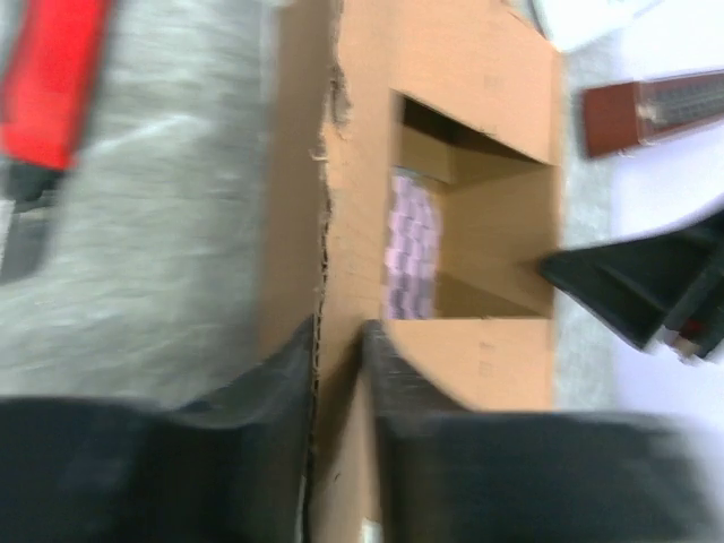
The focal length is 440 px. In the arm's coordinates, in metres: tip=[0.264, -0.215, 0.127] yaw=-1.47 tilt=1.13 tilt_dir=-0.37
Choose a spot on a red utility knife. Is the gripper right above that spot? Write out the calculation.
Red utility knife: pixel (49, 78)
Where the gripper would land: (195, 314)
Offset right in the picture ~ -0.073 m
Offset up in the picture ~ 0.097 m
Picture right, in the arm's axes = (cos(yaw), sin(yaw)) = (cos(-1.47), sin(-1.47)) = (0.101, -0.995)
Picture up, in the arm's axes = (-sin(yaw), cos(yaw)) = (0.995, 0.101)
Move = offset right * picture right + offset up * picture up = -0.073 * (0.101, -0.995) + 0.097 * (0.995, 0.101) = (0.089, 0.082) m
Goal = tip + move = (0.264, -0.215) + (0.089, 0.082) = (0.353, -0.133) m
Distance to move = sqrt(0.089**2 + 0.082**2) = 0.121 m
Lined up (within 0.02 m)? 0.121 >= 0.02, so no
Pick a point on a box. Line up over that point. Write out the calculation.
Box: pixel (446, 91)
Where the gripper would land: (195, 314)
Offset right in the picture ~ 0.085 m
Offset up in the picture ~ 0.117 m
Picture right, in the arm's axes = (cos(yaw), sin(yaw)) = (cos(-1.47), sin(-1.47)) = (0.101, -0.995)
Picture up, in the arm's axes = (-sin(yaw), cos(yaw)) = (0.995, 0.101)
Move = offset right * picture right + offset up * picture up = 0.085 * (0.101, -0.995) + 0.117 * (0.995, 0.101) = (0.125, -0.073) m
Goal = tip + move = (0.264, -0.215) + (0.125, -0.073) = (0.389, -0.288) m
Distance to move = sqrt(0.125**2 + (-0.073)**2) = 0.145 m
Lined up to begin with (within 0.02 m)? 0.145 >= 0.02, so no
